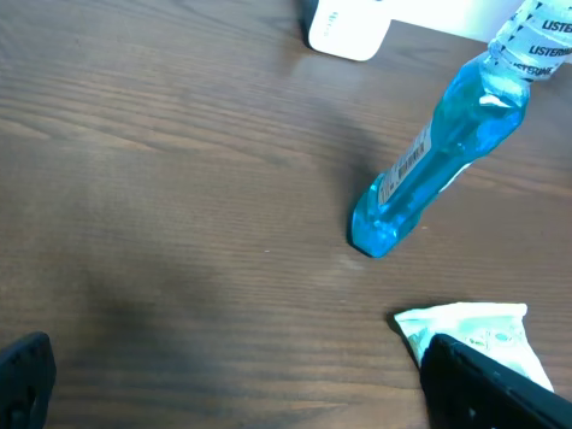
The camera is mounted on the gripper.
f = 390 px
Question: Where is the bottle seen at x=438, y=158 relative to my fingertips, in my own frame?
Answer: The move is 11.3 cm to the right, 0.7 cm up and 13.7 cm forward.

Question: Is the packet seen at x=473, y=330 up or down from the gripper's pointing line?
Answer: In gripper coordinates, the vertical direction toward the packet seen at x=473, y=330 is down.

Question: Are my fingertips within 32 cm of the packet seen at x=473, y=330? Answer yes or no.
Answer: Yes

